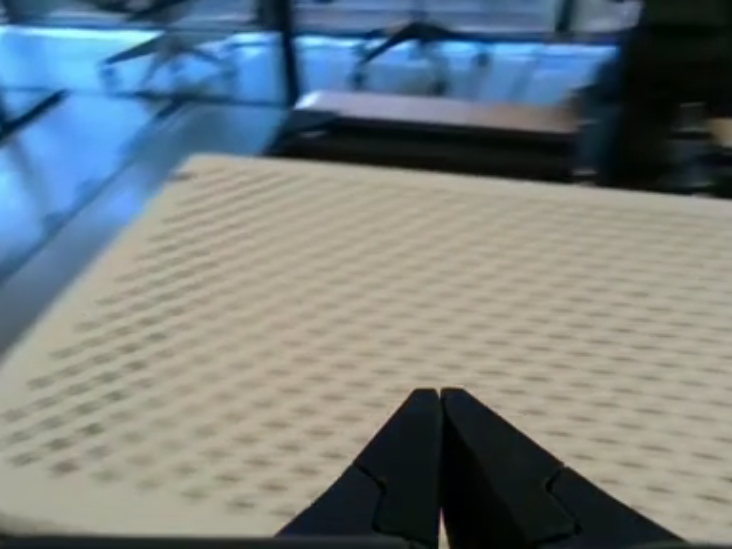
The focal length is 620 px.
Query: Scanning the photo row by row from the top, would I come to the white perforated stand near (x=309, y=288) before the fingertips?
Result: yes
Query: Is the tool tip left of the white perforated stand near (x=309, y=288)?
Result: no
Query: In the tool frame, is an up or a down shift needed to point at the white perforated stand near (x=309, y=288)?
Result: down
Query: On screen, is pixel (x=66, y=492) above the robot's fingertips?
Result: no
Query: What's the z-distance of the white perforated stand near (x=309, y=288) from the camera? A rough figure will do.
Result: 27 cm
